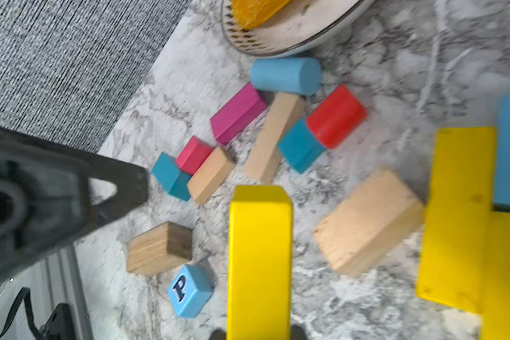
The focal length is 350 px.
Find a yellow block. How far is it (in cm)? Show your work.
Pixel: (261, 216)
Edge pixels: (227, 327), (290, 328)
Apparent span = √((290 − 227)² + (328 − 327)²) = 63 px
Real span ≈ 1.4 cm
Distance from the camera = focal length × real span ÷ apparent span = 350 × 1.4 ÷ 63 = 7.8 cm
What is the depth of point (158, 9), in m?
0.559
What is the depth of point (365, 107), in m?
0.265
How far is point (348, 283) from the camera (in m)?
0.224
